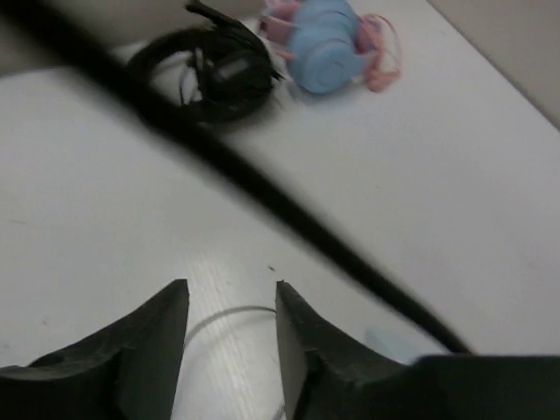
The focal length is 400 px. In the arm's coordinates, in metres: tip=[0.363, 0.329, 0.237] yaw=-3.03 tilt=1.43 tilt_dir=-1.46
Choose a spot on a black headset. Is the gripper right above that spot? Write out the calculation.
Black headset: at (206, 66)
Where the gripper would land: (248, 400)
Offset right in the image: about -0.046 m
Offset up in the image: about 0.352 m
Image right, in the arm's axes = (cos(yaw), sin(yaw)) = (cos(-3.03), sin(-3.03)) = (-0.994, -0.111)
Image up, in the arm's axes = (-sin(yaw), cos(yaw)) = (0.111, -0.994)
Move = offset right * image right + offset up * image up = -0.046 * (-0.994, -0.111) + 0.352 * (0.111, -0.994) = (0.085, -0.345) m
Goal = tip + move = (0.363, 0.329) + (0.085, -0.345) = (0.448, -0.016) m
Length of the move = sqrt(0.085^2 + (-0.345)^2) = 0.355 m
Lined up (within 0.02 m)? 0.355 >= 0.02, so no
